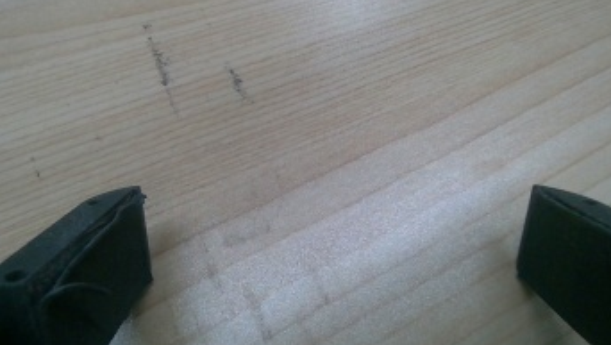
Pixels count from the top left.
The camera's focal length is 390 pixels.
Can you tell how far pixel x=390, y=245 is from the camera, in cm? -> 10.1 cm.
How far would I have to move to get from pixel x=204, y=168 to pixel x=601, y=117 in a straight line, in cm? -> 12.1 cm.
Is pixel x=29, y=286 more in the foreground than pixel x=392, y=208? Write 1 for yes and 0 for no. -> 1
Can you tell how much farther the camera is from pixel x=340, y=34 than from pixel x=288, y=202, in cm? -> 2.9 cm.
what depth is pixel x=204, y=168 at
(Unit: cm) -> 11.0 cm.
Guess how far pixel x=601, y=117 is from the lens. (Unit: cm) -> 12.1 cm.
